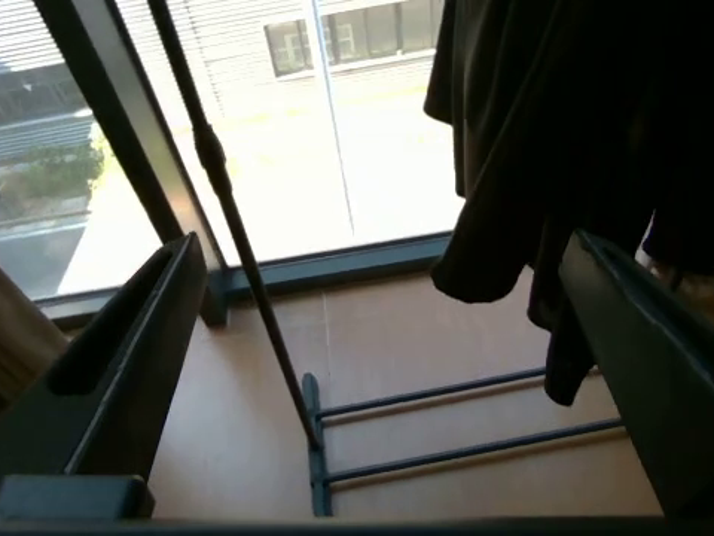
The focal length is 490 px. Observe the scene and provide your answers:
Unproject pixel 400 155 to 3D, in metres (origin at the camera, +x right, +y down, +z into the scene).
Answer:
(0.126, -0.326, 1.397)

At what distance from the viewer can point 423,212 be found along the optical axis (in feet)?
5.062

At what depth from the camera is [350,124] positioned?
1316 millimetres

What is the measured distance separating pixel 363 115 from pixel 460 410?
2.679 feet

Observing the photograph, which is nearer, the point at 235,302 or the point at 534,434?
the point at 534,434

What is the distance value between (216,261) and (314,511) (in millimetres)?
861

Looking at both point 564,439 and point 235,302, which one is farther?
point 235,302

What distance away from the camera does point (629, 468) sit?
1078mm

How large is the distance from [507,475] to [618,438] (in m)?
0.281

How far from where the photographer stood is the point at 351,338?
4.759ft

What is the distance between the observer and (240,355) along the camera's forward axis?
1.482 metres

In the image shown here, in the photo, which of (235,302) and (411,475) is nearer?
(411,475)

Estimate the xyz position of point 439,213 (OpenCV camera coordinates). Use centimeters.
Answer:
(26.4, -17.6, 155.4)

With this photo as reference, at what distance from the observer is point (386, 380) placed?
132.2 centimetres

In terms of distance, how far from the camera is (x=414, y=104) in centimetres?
128.9

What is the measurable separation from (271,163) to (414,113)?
0.430m

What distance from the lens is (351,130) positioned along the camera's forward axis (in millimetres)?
1331

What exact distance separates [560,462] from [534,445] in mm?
63

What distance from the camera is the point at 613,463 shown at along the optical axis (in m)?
1.091

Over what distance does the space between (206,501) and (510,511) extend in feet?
2.356

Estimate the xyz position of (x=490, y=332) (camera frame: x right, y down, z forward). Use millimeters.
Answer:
(385, 187, 1402)
